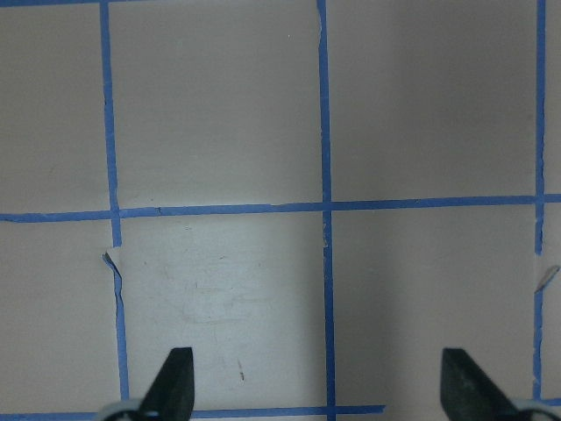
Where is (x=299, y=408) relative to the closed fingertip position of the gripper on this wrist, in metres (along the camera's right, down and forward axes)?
(0.007, 0.174, 0.319)

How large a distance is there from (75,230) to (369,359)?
371mm

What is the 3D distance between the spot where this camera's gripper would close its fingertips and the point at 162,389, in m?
0.06

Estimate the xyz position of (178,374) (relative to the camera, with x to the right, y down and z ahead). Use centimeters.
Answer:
(-3.3, 5.1, 12.7)

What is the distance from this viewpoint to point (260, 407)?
0.48m

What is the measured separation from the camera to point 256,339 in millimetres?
474

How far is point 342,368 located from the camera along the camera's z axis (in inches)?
18.75

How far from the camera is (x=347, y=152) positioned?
0.46 metres

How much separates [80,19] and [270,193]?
28.6cm

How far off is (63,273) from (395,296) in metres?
0.39

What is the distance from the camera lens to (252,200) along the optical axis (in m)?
0.46

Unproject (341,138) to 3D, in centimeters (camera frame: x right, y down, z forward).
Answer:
(6.6, -8.3, 45.8)

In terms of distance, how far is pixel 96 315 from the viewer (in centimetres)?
47.3

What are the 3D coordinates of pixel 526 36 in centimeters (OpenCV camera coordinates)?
(27.1, -19.6, 45.1)

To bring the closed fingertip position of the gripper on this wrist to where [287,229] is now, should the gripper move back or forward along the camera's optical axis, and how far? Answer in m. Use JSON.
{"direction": "forward", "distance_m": 0.305}

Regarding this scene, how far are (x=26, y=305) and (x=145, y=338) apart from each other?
0.473ft

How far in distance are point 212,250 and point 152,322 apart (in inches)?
4.36

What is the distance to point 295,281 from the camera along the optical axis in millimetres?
470

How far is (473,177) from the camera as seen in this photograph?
461mm

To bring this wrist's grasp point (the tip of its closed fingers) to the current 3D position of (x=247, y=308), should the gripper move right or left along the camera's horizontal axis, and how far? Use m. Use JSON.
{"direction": "left", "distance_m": 0.053}

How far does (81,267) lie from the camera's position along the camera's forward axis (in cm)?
46.9

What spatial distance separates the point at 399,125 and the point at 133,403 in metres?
0.45
